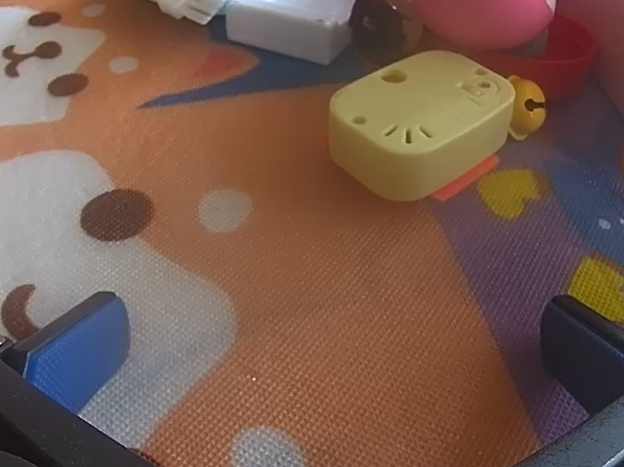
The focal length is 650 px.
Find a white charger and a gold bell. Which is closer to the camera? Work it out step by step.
White charger: pixel (310, 3), depth ≈ 26.6 cm
Gold bell: pixel (529, 101), depth ≈ 20.6 cm
Depths: 20.6 < 26.6
Closer to the camera: gold bell
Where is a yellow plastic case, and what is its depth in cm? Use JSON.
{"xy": [422, 123], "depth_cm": 17.7}
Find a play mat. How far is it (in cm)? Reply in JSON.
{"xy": [245, 269], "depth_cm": 17.1}
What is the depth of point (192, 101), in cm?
23.1
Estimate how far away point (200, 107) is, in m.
0.228
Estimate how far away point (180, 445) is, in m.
0.128
